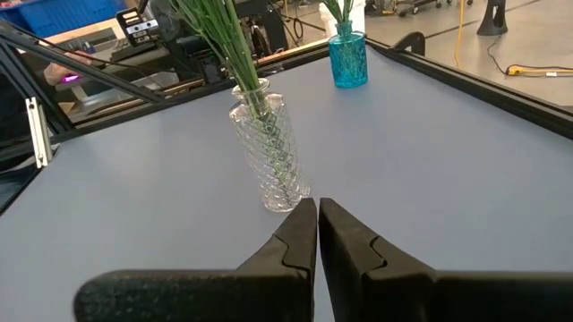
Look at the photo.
need distance the spot at (353, 283) to the spot at (345, 305)
In centimeters, please. Leave out the unit. 1.1
Please estimate how far the spot at (420, 237) lies from the spot at (340, 255). In centimeters, please. Leave out the unit. 21.4
Measure the straight-line distance from the spot at (211, 81) to the spot at (457, 96). In centimeters, please. Leave out the unit. 51.2
What's the z-distance of the spot at (202, 292) from the camera? In centimeters, please. Leave out the unit. 3.4
Quick one: depth of the spot at (420, 237)? In centimeters, please. Leave out the unit. 25.6
